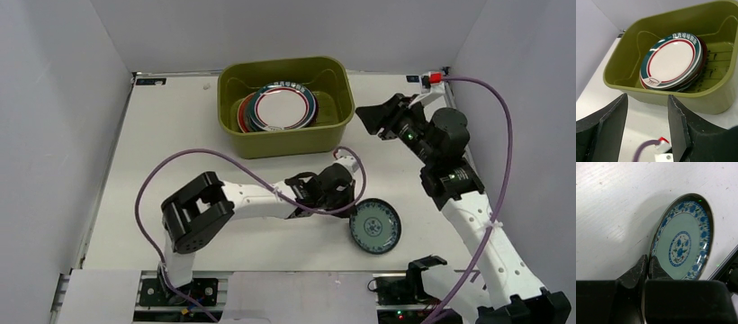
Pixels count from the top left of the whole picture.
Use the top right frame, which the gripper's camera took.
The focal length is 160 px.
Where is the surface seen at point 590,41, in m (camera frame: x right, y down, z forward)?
(-0.371, -0.218, 0.870)

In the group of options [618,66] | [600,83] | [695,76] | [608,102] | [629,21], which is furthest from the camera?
[629,21]

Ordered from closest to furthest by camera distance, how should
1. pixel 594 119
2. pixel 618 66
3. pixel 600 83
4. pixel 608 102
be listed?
pixel 594 119 → pixel 618 66 → pixel 608 102 → pixel 600 83

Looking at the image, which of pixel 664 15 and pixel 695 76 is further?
pixel 664 15

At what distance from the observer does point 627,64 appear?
1.886ft

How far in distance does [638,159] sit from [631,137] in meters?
0.080

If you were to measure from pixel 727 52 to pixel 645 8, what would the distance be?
0.445m

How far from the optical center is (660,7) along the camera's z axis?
0.693 metres

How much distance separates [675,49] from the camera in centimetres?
48.7

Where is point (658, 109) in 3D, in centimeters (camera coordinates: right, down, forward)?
(0.4, 9.5, 52.7)

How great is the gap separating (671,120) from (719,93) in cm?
21.6

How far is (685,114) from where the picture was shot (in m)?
0.095

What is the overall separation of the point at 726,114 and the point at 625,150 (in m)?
0.334

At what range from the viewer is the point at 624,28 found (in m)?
0.955

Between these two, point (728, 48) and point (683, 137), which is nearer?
point (683, 137)

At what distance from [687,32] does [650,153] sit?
40.0cm

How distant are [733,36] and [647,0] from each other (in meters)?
0.411

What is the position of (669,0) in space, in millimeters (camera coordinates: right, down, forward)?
(49, -327, 640)

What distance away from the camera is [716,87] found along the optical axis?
11.19 inches

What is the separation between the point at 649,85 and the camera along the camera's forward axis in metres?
0.447

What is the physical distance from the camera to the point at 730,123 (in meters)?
0.394

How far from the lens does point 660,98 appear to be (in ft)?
1.291

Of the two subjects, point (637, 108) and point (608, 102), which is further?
point (608, 102)
